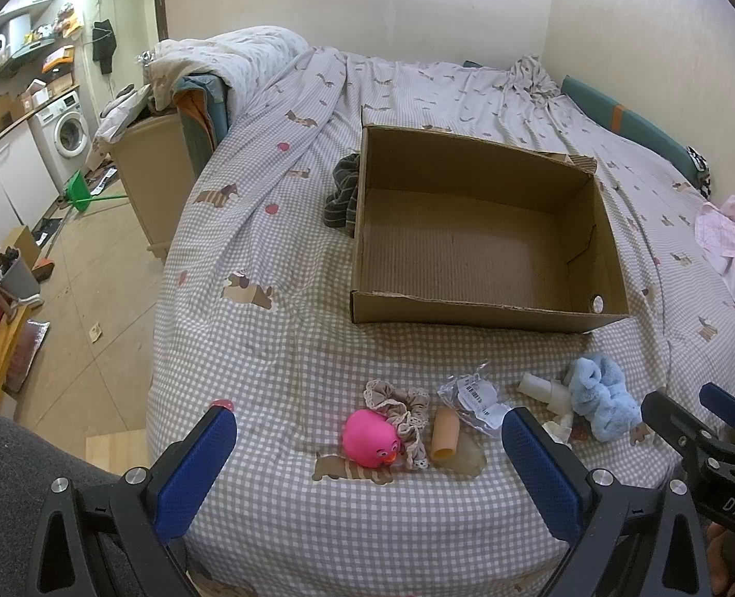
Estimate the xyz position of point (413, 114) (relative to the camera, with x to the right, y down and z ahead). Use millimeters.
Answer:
(120, -484, 729)

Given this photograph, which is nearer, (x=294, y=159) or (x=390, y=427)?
(x=390, y=427)

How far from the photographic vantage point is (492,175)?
0.343 m

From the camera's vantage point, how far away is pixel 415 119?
706 mm

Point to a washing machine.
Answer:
[71, 129]

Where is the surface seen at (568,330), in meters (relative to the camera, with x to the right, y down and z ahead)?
(0.217, 0.032, 0.294)

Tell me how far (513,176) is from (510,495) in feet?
1.123

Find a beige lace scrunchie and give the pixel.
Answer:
(399, 403)

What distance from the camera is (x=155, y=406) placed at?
0.838 ft

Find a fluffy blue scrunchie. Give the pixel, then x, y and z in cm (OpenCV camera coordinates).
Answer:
[600, 395], at (20.9, 8.4, 22.0)

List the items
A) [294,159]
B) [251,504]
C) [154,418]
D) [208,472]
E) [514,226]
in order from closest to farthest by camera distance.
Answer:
[208,472] → [251,504] → [154,418] → [514,226] → [294,159]

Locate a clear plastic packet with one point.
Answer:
(476, 400)

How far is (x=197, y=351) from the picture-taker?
0.927 feet

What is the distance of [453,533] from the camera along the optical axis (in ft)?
0.602

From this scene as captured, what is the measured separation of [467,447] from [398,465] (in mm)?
60

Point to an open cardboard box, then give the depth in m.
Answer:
[481, 315], 0.267 m

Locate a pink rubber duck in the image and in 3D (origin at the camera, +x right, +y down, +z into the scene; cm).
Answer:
[370, 439], at (0.2, 10.2, 21.5)

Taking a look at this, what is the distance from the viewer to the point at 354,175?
40.5 cm

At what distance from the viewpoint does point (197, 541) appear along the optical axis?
0.169 m

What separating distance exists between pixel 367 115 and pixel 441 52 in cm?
113.4

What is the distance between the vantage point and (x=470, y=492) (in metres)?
0.206

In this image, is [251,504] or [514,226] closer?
[251,504]

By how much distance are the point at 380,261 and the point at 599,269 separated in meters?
0.262
